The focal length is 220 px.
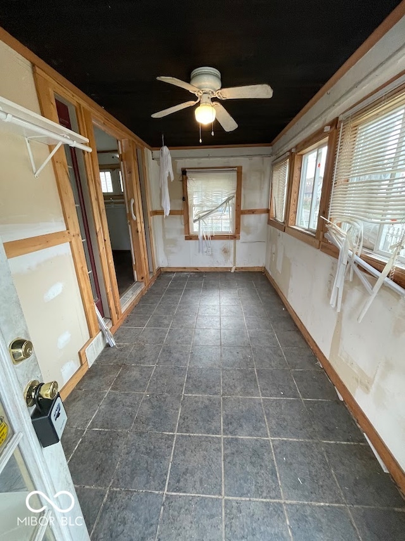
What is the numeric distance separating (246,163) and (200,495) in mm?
4342

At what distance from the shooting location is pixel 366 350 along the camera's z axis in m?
1.42

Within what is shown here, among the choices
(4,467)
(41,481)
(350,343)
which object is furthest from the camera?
(350,343)

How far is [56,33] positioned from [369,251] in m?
2.35

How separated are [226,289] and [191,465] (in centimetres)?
257

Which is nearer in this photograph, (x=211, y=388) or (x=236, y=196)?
(x=211, y=388)

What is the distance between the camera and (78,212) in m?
2.10

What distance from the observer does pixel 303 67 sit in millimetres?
1636

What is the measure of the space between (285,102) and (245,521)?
325 cm

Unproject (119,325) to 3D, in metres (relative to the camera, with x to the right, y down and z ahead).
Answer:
(-1.01, 0.68, 2.65)

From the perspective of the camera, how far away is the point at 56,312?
1.66m

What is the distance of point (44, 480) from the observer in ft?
2.14

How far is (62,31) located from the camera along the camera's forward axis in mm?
1248

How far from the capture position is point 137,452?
1329 mm

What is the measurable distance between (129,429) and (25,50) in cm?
253

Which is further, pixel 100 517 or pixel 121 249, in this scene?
pixel 121 249

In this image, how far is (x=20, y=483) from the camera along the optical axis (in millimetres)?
608

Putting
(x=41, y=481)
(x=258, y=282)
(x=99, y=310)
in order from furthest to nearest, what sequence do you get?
(x=258, y=282) > (x=99, y=310) > (x=41, y=481)

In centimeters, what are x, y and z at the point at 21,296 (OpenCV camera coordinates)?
(-113, 16, 136)

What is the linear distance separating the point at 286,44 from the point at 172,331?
260cm

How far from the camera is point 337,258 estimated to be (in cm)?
174

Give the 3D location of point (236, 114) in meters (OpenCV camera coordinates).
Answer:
(0.39, -1.80, 2.50)
